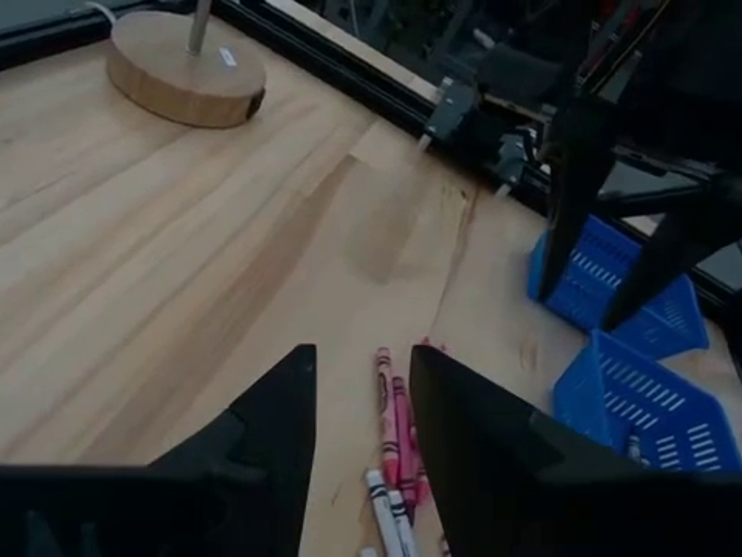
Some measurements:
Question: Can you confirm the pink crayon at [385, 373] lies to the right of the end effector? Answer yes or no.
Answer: Yes.

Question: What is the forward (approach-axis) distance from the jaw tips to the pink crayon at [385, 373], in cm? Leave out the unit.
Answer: 19.2

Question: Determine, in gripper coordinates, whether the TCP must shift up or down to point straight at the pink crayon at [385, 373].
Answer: down

